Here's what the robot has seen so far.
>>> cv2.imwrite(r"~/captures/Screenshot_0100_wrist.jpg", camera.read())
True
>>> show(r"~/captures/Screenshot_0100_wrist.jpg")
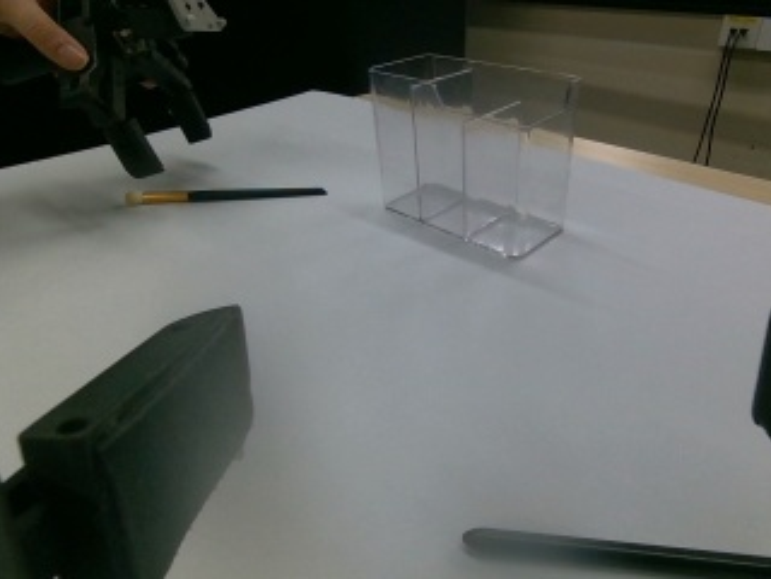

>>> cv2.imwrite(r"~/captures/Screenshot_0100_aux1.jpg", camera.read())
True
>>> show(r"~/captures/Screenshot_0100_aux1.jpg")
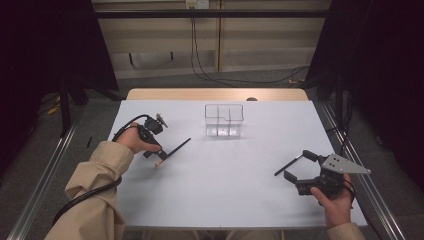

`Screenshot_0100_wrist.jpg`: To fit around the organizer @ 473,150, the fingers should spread 13.3 cm.
